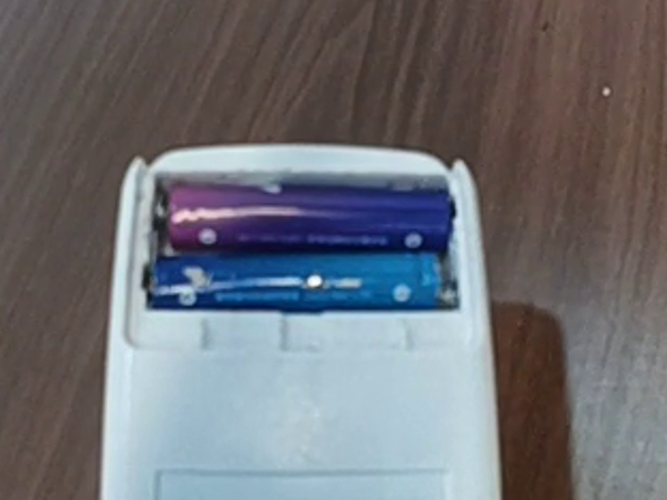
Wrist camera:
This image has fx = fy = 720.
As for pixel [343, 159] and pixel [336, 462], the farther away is pixel [343, 159].
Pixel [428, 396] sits 0.093 m from the camera.
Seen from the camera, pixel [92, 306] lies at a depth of 0.215 m.
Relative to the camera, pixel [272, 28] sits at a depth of 0.227 m.
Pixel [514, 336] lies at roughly 0.150 m from the camera.
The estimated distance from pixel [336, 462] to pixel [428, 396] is 0.015 m.
